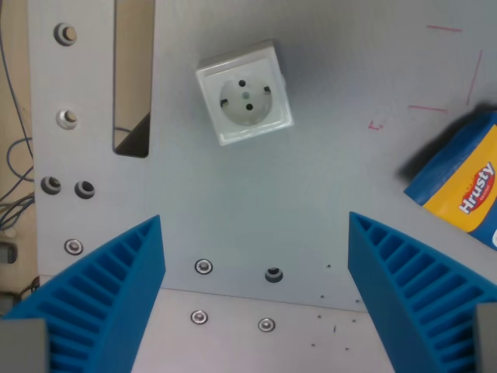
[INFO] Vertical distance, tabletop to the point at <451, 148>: 26 millimetres.
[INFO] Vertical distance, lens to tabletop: 404 millimetres.
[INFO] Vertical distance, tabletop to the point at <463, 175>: 34 millimetres.
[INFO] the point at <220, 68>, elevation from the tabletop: 43 millimetres.
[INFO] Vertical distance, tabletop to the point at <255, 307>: 0 millimetres.
